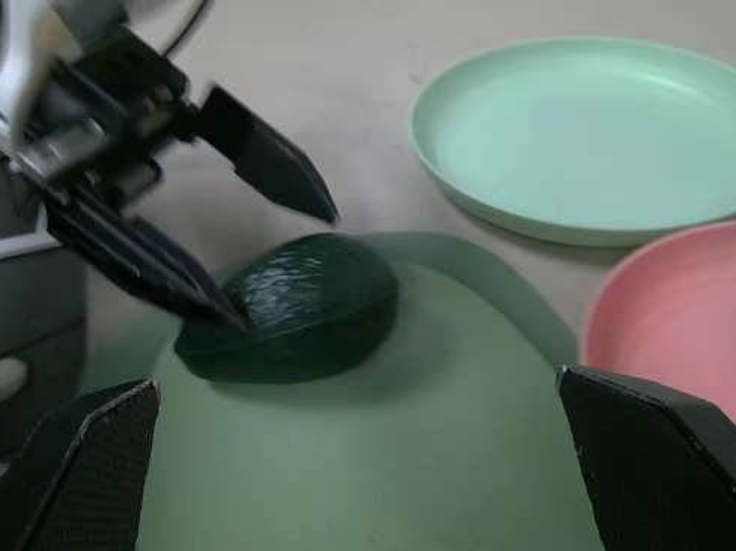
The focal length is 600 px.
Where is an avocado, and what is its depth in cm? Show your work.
Pixel: (289, 304)
Edges: (189, 370), (391, 269)
Apparent size = √((391 − 189)² + (370 − 269)²) = 226 px
True size ≈ 8.6 cm
Depth = focal length × true size ÷ apparent size = 600 × 8.6 ÷ 226 = 22.8 cm
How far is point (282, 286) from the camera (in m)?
0.22
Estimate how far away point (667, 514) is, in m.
0.07
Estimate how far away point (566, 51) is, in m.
0.37
